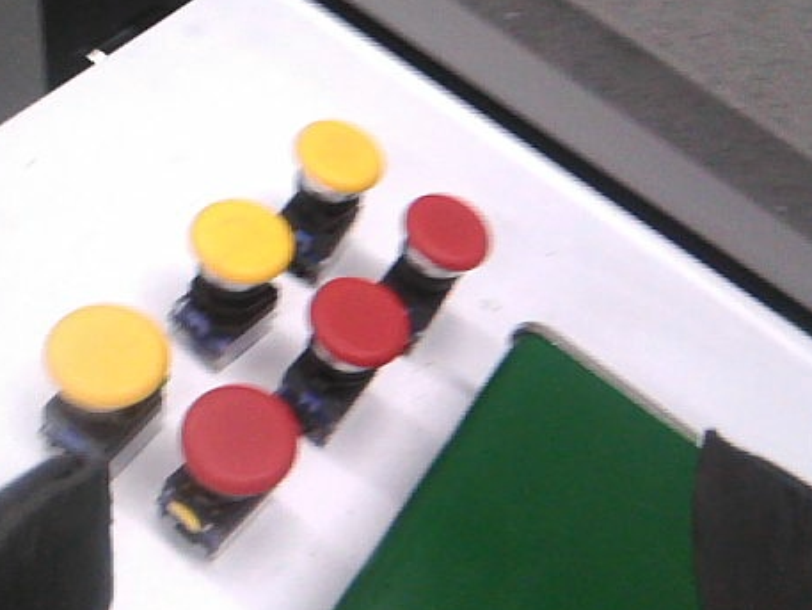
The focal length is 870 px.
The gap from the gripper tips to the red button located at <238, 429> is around 17.5 centimetres.
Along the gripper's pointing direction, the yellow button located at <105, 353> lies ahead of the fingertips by 16.4 centimetres.
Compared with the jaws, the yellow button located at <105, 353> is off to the left.
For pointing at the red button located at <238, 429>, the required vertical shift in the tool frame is down.
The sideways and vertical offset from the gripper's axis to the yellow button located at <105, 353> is 9.3 centimetres to the left and 3.9 centimetres down.
